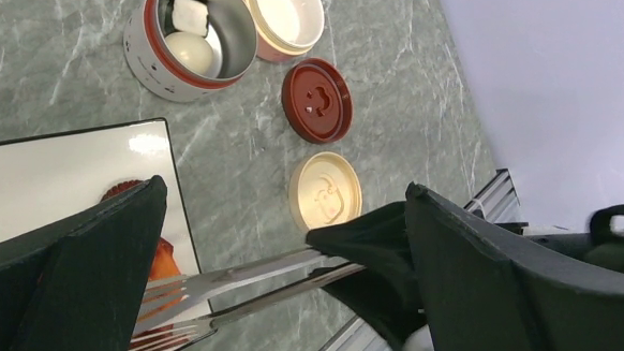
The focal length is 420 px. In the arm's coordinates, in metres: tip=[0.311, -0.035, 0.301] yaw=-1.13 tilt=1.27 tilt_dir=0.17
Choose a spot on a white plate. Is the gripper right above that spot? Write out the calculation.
White plate: at (19, 186)
Spot straight below the gripper: (80, 232)
Gap right in the picture ~ -0.054 m
Gap up in the picture ~ 0.032 m
Picture right, in the arm's axes = (cos(yaw), sin(yaw)) = (cos(-1.13), sin(-1.13)) = (0.427, -0.904)
Picture up, in the arm's axes = (-sin(yaw), cos(yaw)) = (0.904, 0.427)
Move = gap right * picture right + gap up * picture up = -0.054 * (0.427, -0.904) + 0.032 * (0.904, 0.427) = (0.006, 0.062) m
New position = tip + move = (0.311, -0.035) + (0.006, 0.062) = (0.317, 0.027) m
Distance to move = sqrt(0.006**2 + 0.062**2) = 0.062 m
Lined up (within 0.02 m)? 0.062 >= 0.02, so no
